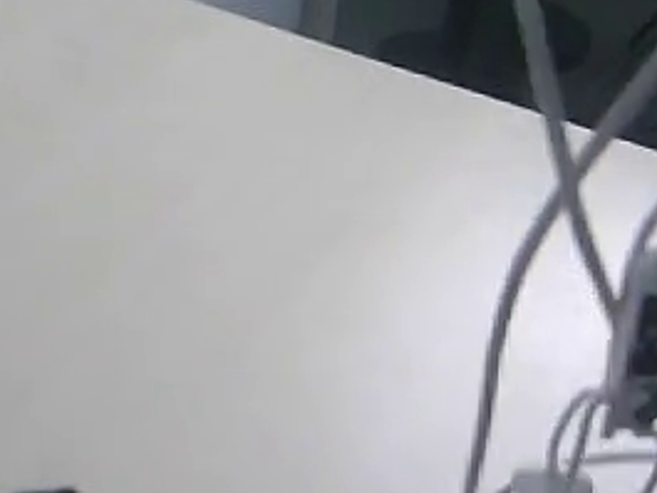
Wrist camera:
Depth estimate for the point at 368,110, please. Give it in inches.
36.3 in
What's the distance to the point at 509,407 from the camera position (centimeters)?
66.4 cm
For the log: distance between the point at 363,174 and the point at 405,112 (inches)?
4.0 in
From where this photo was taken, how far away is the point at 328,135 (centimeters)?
88.3 cm
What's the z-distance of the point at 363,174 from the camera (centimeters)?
84.5 cm
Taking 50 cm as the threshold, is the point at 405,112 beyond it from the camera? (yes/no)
yes
